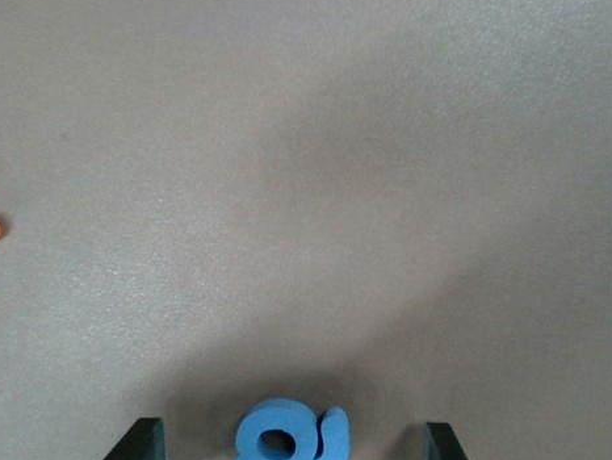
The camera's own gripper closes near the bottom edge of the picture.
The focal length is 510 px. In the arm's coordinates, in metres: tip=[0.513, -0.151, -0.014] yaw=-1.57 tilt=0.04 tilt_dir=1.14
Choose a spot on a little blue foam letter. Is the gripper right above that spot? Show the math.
Little blue foam letter: pixel (292, 443)
Spot straight below the gripper: (293, 451)
Offset right in the picture ≈ 0.001 m
Offset up in the picture ≈ 0.007 m
Picture right, in the arm's axes = (cos(yaw), sin(yaw)) = (cos(-1.57), sin(-1.57)) = (0.001, -1.000)
Picture up, in the arm's axes = (-sin(yaw), cos(yaw)) = (1.000, 0.001)
Move = offset right × picture right + offset up × picture up = 0.001 × (0.001, -1.000) + 0.007 × (1.000, 0.001) = (0.007, -0.001) m
Goal = tip + move = (0.513, -0.151) + (0.007, -0.001) = (0.520, -0.152) m
Length of the move = √(0.007² + (-0.001)²) = 0.007 m
Lined up (within 0.02 m)? 0.007 < 0.02, so yes
